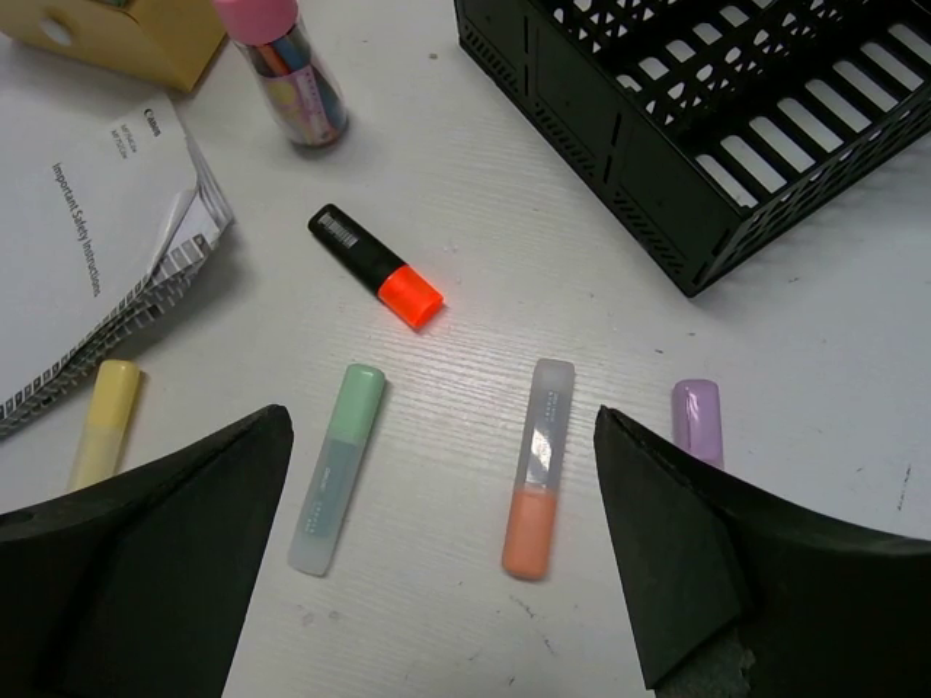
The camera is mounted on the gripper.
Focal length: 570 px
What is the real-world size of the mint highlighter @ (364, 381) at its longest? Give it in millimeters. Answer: 119
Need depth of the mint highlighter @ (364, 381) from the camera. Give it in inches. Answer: 12.9
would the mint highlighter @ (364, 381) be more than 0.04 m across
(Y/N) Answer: N
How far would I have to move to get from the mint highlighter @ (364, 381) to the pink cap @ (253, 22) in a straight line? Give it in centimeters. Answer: 20.1
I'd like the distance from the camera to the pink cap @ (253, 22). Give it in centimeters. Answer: 29.8
